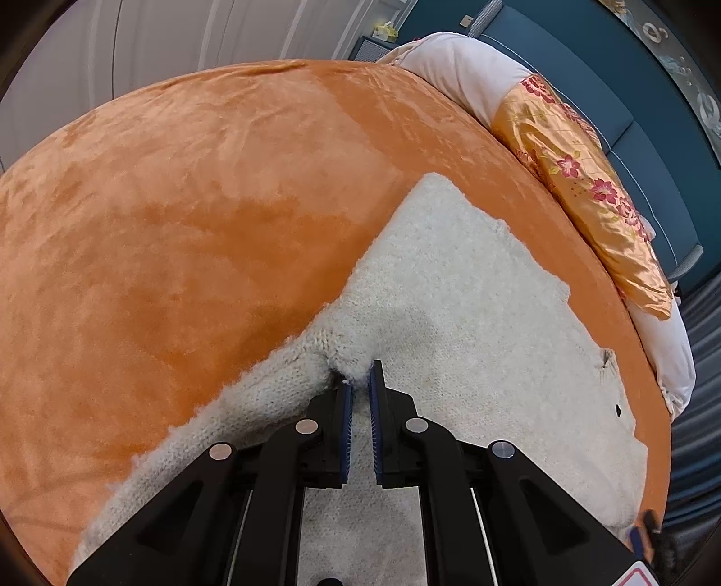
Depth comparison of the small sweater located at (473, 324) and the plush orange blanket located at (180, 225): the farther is the small sweater.
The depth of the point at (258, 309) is 12 centimetres.
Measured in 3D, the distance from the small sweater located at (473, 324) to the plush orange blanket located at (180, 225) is 18 centimetres.
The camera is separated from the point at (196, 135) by 15 centimetres.
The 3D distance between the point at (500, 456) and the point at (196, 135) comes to 25 centimetres.
